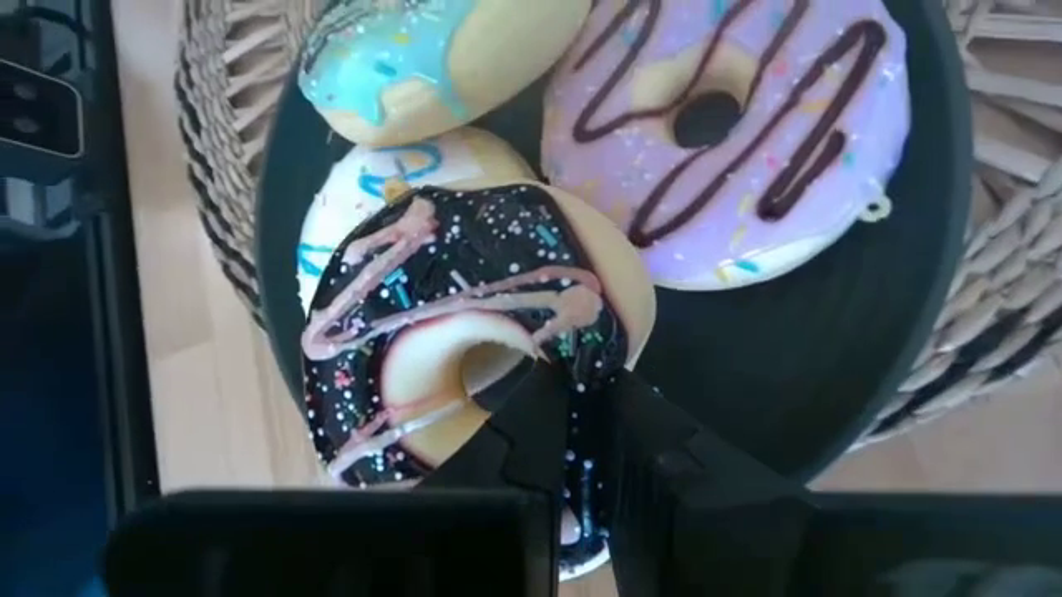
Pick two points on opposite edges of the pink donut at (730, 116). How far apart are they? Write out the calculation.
Actual size ~ 7.9 cm
Edge pixels: (543, 145), (903, 145)
Size in the image = 903 - 543 = 360 px
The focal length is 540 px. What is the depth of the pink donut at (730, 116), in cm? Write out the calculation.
Distance from the camera = focal length * actual size / size in the image = 540 * 7.9 / 360 = 11.8 cm
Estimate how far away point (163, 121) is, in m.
0.26
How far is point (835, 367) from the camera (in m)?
0.12
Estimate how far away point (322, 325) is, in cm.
11.0
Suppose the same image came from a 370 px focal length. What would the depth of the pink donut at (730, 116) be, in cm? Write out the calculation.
Distance from the camera = focal length * actual size / size in the image = 370 * 7.9 / 360 = 8.1 cm
